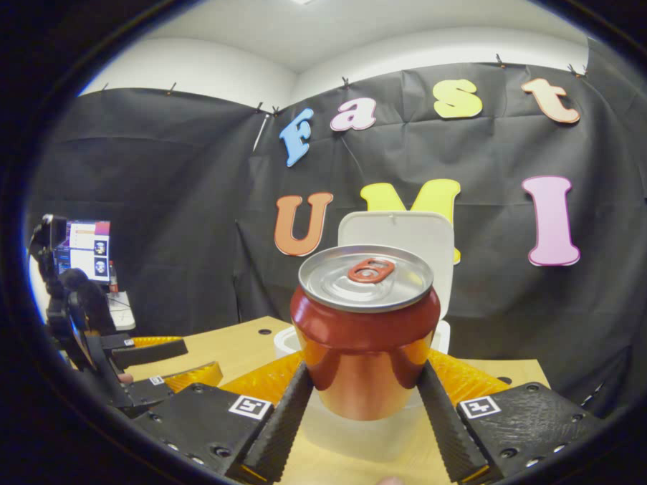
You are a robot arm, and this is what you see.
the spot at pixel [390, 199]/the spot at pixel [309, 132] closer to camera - The spot at pixel [390, 199]
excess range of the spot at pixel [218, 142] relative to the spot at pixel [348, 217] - 80 centimetres
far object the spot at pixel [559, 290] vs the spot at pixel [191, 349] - The spot at pixel [191, 349]
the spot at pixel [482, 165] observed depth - 56 centimetres
